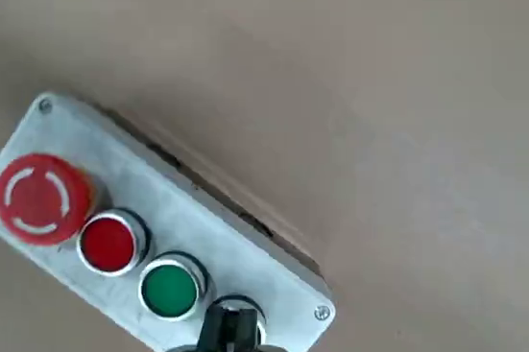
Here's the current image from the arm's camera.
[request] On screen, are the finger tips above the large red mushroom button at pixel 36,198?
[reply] no
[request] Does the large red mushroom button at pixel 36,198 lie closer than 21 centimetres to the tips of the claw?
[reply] yes
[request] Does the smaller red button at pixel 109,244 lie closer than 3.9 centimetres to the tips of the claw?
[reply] no
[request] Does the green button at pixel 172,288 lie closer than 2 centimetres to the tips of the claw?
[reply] no
